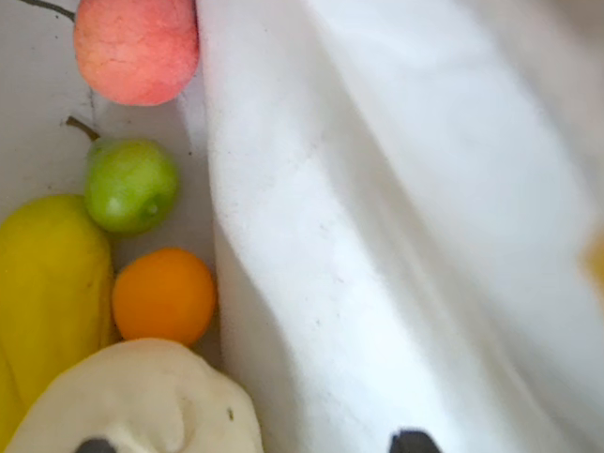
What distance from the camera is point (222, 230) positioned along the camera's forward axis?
0.651 ft

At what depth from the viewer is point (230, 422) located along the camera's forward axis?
0.550ft

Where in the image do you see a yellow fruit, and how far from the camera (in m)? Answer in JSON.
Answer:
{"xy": [34, 304], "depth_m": 0.189}

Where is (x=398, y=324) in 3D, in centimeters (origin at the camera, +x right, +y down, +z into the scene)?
(2.1, 1.9, 14.7)

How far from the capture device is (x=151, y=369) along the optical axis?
167mm

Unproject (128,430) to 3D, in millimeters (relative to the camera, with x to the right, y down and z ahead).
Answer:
(-41, 43, 155)

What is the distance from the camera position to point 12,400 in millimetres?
191

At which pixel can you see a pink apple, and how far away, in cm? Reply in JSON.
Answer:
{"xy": [135, 34], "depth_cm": 17.4}

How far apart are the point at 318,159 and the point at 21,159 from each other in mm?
112

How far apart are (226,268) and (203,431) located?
0.052 metres

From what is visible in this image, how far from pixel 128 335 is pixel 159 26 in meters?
0.089

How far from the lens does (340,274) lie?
0.161 metres

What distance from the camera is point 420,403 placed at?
0.481 feet

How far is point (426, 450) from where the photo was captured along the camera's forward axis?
0.094 metres

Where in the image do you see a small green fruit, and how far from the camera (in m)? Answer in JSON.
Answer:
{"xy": [132, 184], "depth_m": 0.194}

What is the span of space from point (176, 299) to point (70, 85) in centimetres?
7.7

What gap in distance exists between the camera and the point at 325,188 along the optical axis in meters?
0.157
